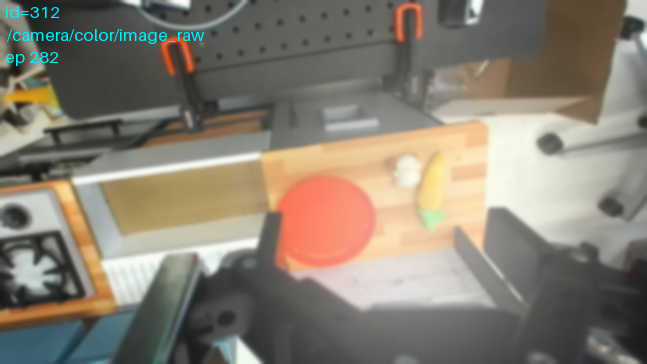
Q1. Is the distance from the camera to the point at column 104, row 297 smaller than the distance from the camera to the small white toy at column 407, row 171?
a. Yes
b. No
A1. b

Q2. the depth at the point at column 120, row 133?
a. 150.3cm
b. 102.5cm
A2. b

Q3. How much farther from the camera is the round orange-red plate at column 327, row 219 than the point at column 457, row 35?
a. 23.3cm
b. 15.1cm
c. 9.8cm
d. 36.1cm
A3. a

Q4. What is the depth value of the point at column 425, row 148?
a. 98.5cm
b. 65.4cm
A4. b

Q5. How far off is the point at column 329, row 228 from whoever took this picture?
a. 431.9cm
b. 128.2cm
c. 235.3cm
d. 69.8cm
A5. d

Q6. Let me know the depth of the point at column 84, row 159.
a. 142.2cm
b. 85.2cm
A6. b

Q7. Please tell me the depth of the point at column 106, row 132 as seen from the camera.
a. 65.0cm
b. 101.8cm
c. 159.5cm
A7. b

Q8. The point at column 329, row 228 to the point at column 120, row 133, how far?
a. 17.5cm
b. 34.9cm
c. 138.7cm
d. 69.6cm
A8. d

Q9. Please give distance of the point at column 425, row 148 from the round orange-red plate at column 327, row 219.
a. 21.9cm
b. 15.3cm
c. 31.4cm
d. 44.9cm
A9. a

